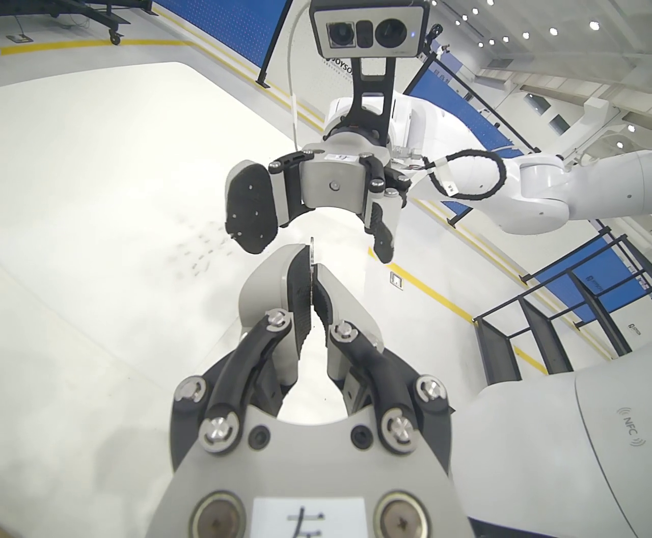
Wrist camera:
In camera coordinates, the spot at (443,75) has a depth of 239.6 cm.
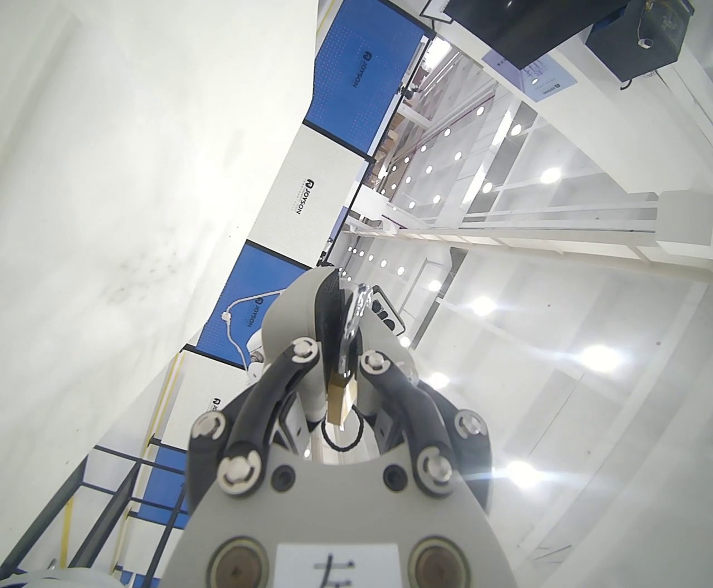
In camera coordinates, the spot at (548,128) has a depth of 601.0 cm.
